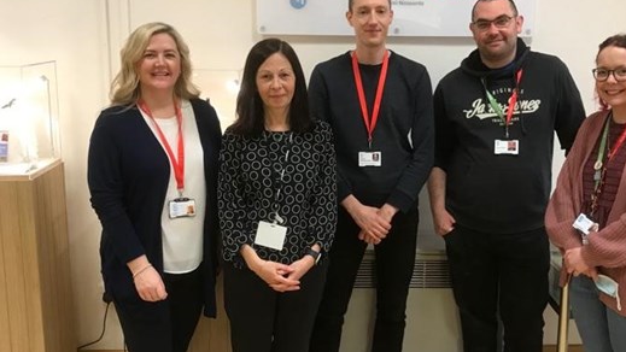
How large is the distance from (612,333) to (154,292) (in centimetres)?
141

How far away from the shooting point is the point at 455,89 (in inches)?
101

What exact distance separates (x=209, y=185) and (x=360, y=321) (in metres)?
1.01

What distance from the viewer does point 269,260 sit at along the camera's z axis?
2.17 metres

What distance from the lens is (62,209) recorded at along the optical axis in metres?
2.88

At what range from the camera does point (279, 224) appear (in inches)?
85.1

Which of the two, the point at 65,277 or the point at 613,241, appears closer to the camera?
the point at 613,241

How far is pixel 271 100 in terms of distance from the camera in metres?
2.15

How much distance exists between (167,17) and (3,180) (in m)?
0.90

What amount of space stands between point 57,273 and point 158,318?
0.76 meters

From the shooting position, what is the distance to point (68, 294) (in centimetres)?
295

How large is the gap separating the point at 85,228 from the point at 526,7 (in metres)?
2.07

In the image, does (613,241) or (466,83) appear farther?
(466,83)

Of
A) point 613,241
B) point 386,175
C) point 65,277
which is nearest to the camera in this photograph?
point 613,241

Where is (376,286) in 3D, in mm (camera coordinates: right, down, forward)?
(249, 428, 2715)

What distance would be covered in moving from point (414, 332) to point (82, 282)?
4.73ft

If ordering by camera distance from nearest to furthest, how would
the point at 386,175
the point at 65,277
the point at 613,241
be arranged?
the point at 613,241
the point at 386,175
the point at 65,277

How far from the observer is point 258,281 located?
2190 mm

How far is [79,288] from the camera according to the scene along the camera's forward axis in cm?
313

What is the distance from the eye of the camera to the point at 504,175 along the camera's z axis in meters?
2.46

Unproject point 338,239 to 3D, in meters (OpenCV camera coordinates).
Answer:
(0.09, 0.23, 2.54)

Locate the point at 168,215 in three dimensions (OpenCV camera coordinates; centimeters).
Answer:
(-45, 12, 222)
